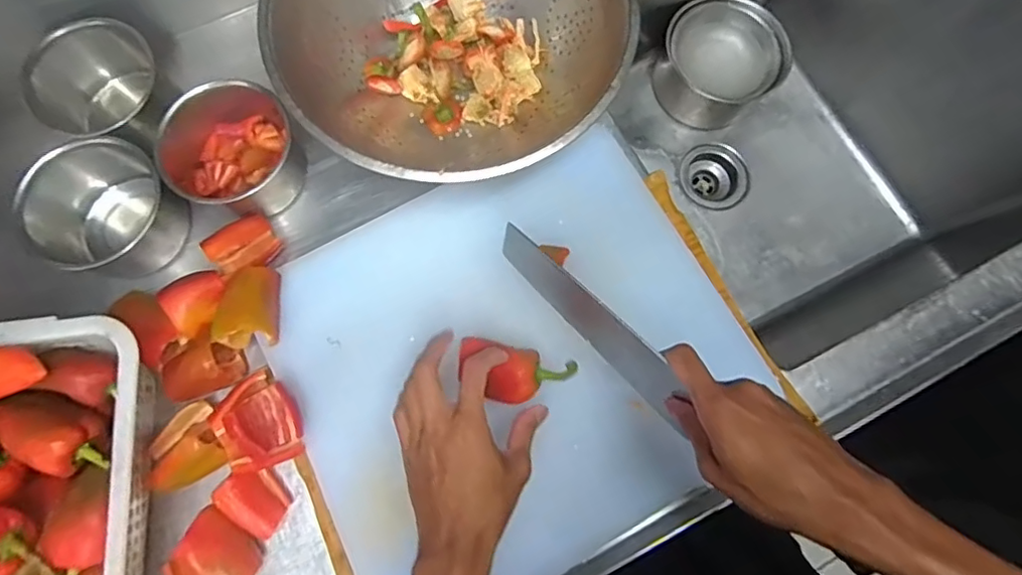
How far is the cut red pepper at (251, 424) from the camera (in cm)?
48.2
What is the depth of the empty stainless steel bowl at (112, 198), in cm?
53.7
